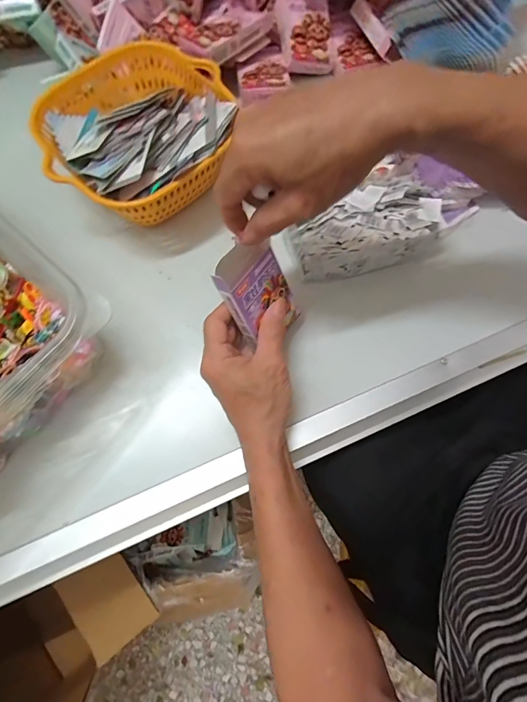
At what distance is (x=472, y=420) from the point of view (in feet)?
1.462

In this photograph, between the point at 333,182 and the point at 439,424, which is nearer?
the point at 333,182

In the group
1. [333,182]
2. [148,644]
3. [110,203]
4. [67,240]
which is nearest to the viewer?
[333,182]

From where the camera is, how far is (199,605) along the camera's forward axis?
669 mm

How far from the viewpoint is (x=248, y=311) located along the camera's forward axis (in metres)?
0.322

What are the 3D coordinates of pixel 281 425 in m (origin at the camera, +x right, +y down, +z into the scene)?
(0.016, 0.067, 0.318)

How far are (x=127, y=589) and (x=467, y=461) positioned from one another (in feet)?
2.226

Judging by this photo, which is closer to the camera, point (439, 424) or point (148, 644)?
point (439, 424)

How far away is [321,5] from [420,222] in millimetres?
364

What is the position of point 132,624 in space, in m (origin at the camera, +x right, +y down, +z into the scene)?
(-0.249, 0.519, 0.673)

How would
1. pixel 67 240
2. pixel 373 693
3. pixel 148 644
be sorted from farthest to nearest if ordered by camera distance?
1. pixel 148 644
2. pixel 67 240
3. pixel 373 693

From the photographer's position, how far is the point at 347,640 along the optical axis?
0.848 ft

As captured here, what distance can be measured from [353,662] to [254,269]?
0.309 meters

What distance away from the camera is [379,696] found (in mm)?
248

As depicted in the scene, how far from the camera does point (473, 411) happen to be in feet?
1.494

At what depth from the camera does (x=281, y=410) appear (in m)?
0.317

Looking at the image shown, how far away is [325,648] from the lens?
25.1cm

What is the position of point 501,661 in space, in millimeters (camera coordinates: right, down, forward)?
(140, 183, 209)

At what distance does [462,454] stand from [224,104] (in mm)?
479

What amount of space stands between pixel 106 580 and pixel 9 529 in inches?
17.93

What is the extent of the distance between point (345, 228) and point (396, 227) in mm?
56

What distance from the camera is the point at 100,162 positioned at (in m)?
0.381

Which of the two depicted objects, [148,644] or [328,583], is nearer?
[328,583]
